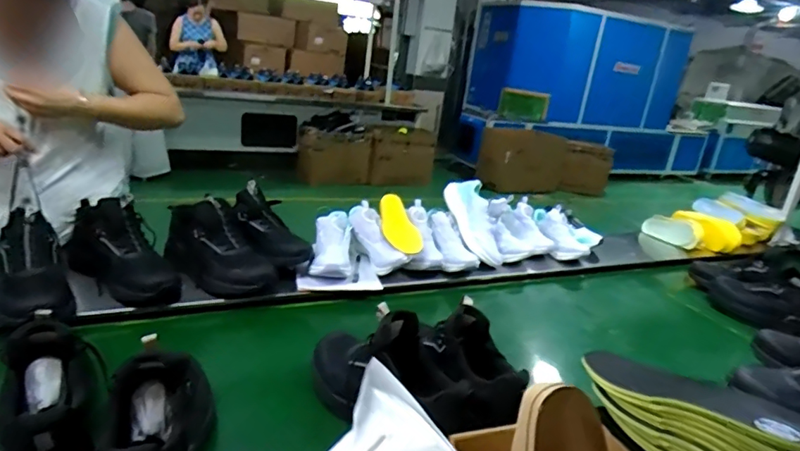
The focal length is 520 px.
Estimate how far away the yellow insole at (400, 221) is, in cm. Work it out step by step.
Opposite edges: (383, 195), (417, 254)
Real size across the view: about 17.0 cm
Apparent size = sqrt((417 - 383)^2 + (254 - 195)^2) = 68 px
Depth = focal length * real size / apparent size = 520 * 17.0 / 68 = 130.0 cm
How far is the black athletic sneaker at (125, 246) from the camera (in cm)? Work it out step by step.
Opposite edges: (82, 199), (149, 306)
Real size across the view: about 26.3 cm
Apparent size = sqrt((149 - 82)^2 + (306 - 199)^2) = 126 px
Depth = focal length * real size / apparent size = 520 * 26.3 / 126 = 108.5 cm
